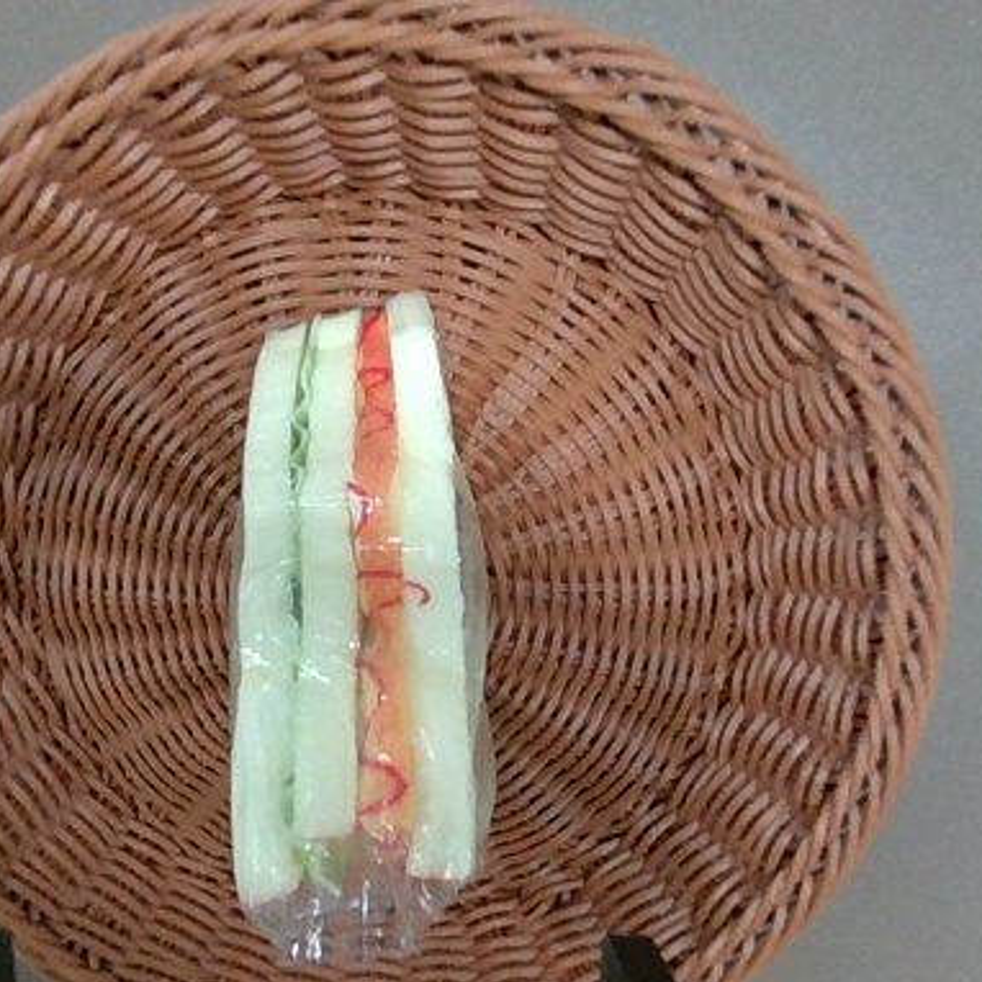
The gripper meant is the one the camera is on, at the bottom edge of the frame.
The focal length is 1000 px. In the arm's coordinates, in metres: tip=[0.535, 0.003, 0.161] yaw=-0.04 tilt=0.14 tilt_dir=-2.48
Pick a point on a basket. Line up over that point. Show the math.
Basket: at (700, 448)
Spot straight below the gripper: (343, 857)
Error right in the image ≈ 0.086 m
Error up in the image ≈ 0.071 m
Image right, in the arm's axes = (cos(yaw), sin(yaw)) = (cos(-0.04), sin(-0.04)) = (0.999, -0.040)
Image up, in the arm's axes = (-sin(yaw), cos(yaw)) = (0.040, 0.999)
Move = error right · image right + error up · image up = 0.086 · (0.999, -0.040) + 0.071 · (0.040, 0.999) = (0.089, 0.067) m
Target = tip + move = (0.535, 0.003) + (0.089, 0.067) = (0.624, 0.070) m
Distance to move = √(0.089² + 0.067²) = 0.111 m
Lined up to begin with (within 0.02 m)? 0.111 ≥ 0.02, so no
